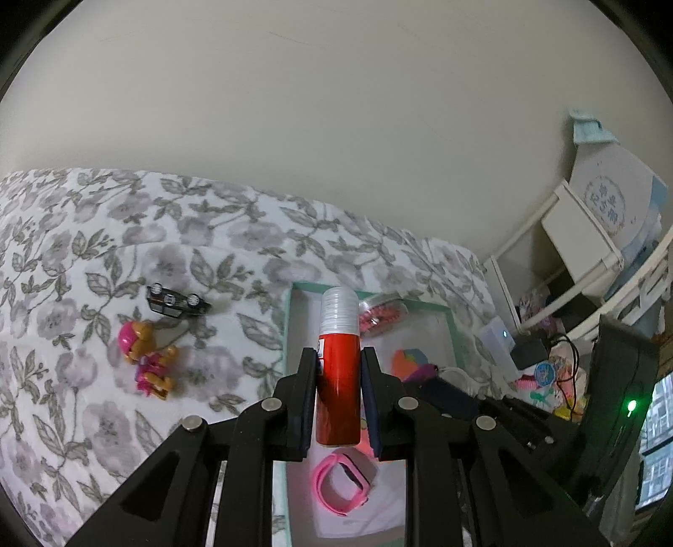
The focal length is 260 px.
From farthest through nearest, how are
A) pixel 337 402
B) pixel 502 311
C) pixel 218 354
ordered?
pixel 502 311
pixel 218 354
pixel 337 402

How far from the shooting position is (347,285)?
343mm

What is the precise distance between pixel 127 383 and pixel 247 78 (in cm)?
41.1

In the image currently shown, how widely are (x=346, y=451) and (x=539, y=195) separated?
0.613 metres

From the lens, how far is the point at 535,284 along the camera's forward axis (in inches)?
26.17

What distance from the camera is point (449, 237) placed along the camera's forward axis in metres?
0.516

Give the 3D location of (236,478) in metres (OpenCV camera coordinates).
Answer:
(-0.025, 0.047, 0.048)

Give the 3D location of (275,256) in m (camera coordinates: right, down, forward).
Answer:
(-0.076, -0.042, 0.324)

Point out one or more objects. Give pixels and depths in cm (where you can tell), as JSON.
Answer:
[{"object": "black toy car", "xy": [175, 299], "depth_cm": 22.0}, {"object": "white ribbed cap", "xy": [339, 313], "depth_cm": 12.1}, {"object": "green-rimmed tray", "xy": [287, 333]}, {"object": "floral bedspread", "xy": [84, 261]}]

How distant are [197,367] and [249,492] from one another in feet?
0.703

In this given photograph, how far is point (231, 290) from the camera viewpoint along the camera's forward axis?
27.7 centimetres

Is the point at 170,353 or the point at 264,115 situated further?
the point at 264,115

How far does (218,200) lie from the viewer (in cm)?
34.6

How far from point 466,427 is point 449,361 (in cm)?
29.1

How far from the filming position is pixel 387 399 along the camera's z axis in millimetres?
84

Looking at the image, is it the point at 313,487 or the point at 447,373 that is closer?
the point at 313,487

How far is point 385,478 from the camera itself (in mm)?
219

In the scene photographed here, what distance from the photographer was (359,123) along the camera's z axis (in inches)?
13.22
